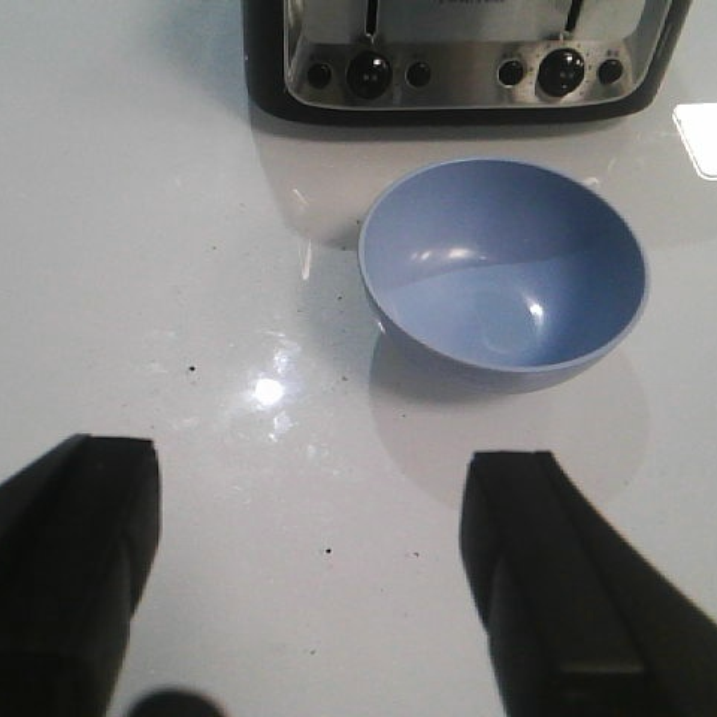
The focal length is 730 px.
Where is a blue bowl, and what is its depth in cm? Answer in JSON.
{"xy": [505, 275], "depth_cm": 40.4}
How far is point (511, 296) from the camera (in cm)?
39.9
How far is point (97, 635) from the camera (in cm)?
8.2
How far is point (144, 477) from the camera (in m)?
0.105
